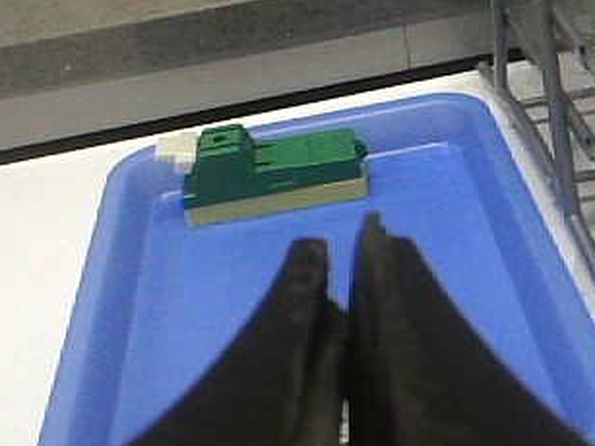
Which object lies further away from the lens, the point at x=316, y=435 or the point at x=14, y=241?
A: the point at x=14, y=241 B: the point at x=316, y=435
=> A: the point at x=14, y=241
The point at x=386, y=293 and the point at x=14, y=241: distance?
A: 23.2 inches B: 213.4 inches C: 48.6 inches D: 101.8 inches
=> A: 23.2 inches
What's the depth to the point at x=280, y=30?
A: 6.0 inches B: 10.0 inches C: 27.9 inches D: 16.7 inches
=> C: 27.9 inches
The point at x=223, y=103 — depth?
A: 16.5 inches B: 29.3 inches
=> B: 29.3 inches
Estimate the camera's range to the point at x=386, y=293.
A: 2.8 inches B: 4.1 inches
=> B: 4.1 inches
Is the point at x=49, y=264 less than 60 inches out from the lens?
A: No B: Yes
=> B: Yes
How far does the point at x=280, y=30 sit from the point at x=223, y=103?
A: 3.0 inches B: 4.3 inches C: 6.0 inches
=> A: 3.0 inches
